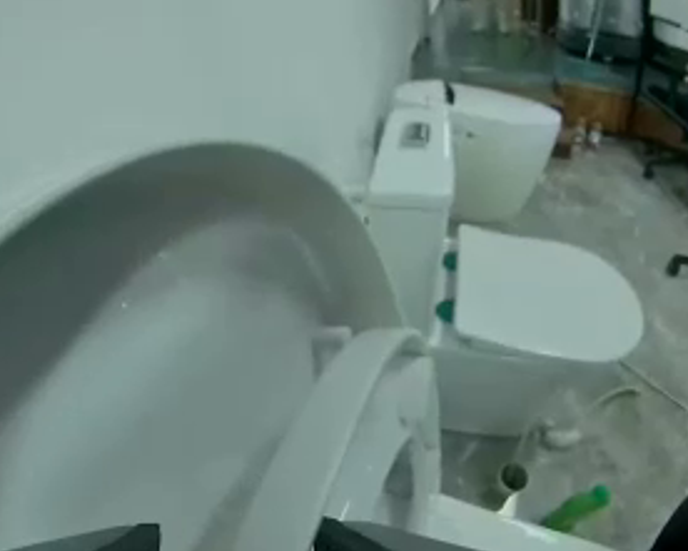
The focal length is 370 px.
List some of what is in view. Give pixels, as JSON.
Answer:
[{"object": "curved white lid", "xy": [73, 347]}]

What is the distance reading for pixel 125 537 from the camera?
0.06 m

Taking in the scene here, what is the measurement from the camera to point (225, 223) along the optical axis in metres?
0.18

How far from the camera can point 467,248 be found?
0.88 metres

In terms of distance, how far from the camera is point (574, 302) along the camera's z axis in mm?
770

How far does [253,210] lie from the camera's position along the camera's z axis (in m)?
0.19

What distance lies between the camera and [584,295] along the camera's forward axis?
78.3 cm
